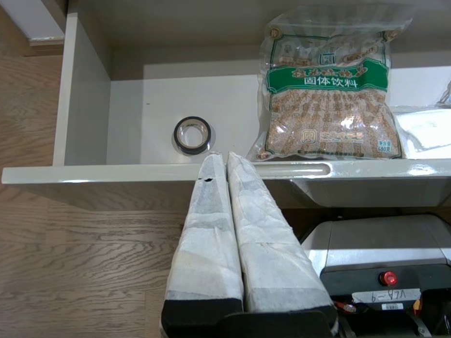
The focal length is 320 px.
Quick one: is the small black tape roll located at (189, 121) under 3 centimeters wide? Nope
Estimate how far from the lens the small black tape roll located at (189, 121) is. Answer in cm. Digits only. 54.8
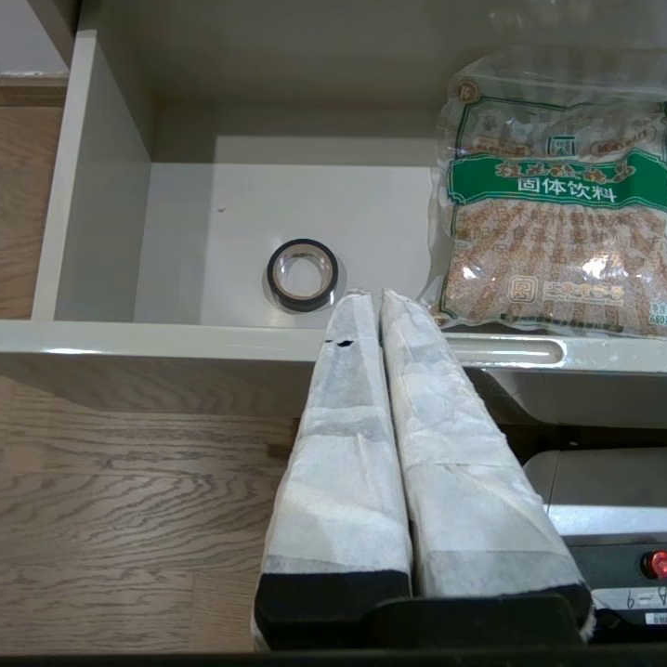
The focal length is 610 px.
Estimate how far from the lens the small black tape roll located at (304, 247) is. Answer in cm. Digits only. 55.0
